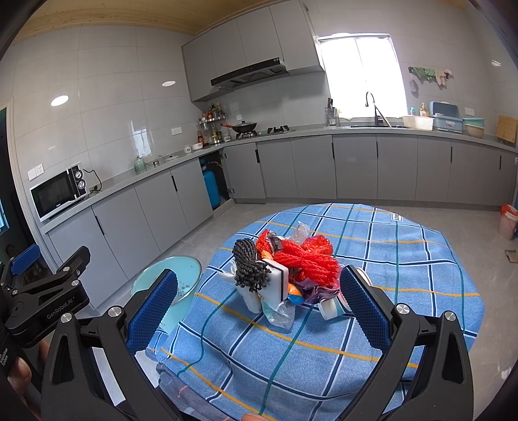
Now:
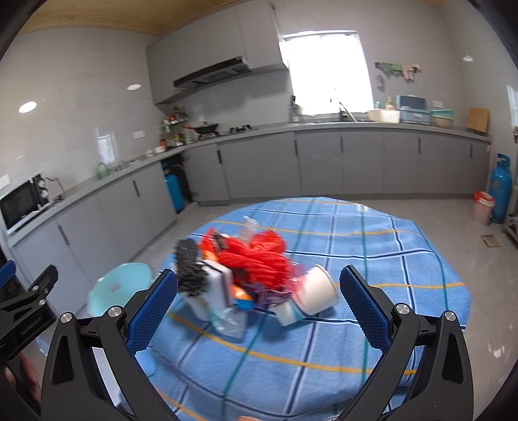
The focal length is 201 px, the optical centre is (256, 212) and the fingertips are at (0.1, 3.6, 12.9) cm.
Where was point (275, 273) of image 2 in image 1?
[327, 273]
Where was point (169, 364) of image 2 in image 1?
[220, 351]
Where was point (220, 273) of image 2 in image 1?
[280, 271]
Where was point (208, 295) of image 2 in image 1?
[265, 290]
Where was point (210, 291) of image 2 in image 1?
[269, 287]
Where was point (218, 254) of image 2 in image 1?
[274, 254]
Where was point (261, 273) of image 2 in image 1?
[315, 272]
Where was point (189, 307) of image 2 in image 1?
[244, 301]
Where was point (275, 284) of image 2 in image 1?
[326, 282]
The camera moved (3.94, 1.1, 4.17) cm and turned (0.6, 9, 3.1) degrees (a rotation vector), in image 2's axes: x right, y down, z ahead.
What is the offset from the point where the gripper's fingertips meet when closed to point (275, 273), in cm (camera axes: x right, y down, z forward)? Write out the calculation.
Match in image 1: (327, 273)
Lens distortion: too large to triangulate
Estimated depth ~ 22.5 cm
Right of the camera ~ 2.3 cm
Down from the camera ~ 7.1 cm
Offset = (right, down, depth) - fingertips = (2.3, 7.1, 22.5) - (0.1, 3.6, 12.9) = (2.2, 3.5, 9.6) cm
Would closing now pinch that exact spot? no
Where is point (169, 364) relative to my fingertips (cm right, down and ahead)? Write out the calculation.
Match in image 1: (220, 351)
Lens distortion: too large to triangulate
Estimated depth ~ 20.7 cm
Right of the camera ~ -12.7 cm
Down from the camera ~ 22.1 cm
Offset = (right, down, depth) - fingertips = (-12.7, 22.1, 20.7) - (0.1, 3.6, 12.9) = (-12.8, 18.5, 7.8) cm
Would closing now pinch that exact spot? no
